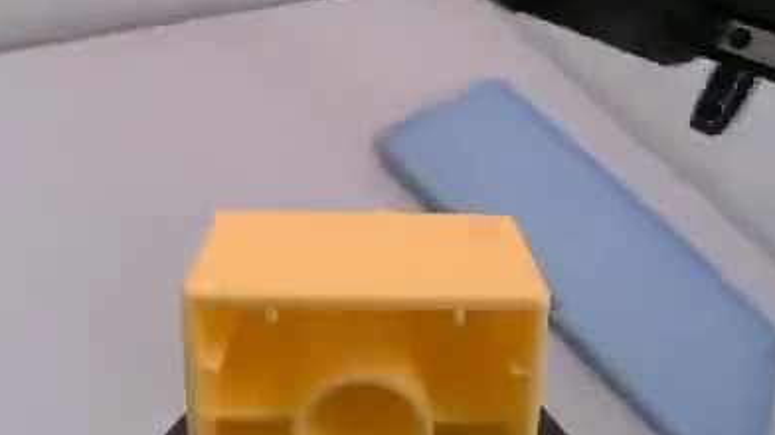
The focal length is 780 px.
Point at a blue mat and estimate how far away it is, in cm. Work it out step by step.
Location: (600, 271)
Edges: (436, 104), (769, 432)
Size in pixels = √((769 − 436)² + (432 − 104)²) = 467 px
True size ≈ 38.9 cm
Distance from the camera = focal length × true size / size in pixels = 780 × 38.9 / 467 = 65.0 cm
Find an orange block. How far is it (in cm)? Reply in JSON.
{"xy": [372, 256], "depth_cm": 7.8}
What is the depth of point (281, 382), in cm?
7.2
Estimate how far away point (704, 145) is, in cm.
88.9
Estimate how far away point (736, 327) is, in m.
0.718
